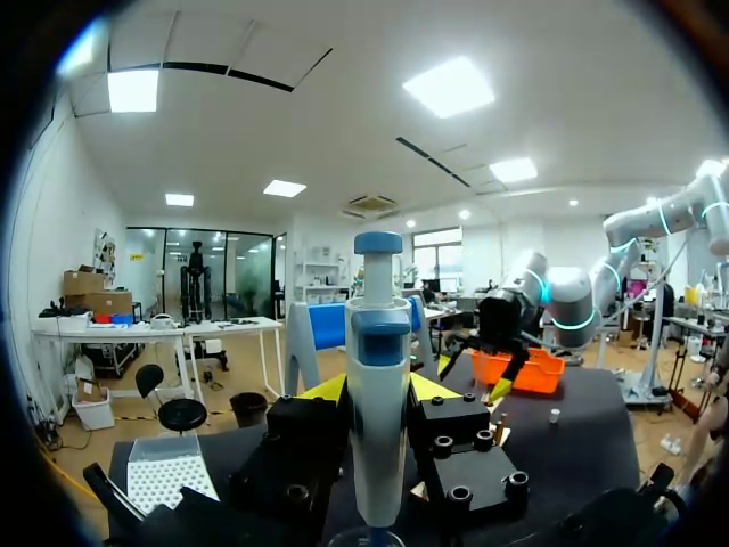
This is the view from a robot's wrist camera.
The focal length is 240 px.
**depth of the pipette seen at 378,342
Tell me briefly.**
Close to 0.09 m.

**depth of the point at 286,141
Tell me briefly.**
Close to 2.24 m.

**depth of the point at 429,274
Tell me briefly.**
Close to 6.41 m.

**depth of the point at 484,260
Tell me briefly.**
Close to 5.33 m.

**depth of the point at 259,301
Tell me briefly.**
Close to 5.59 m.

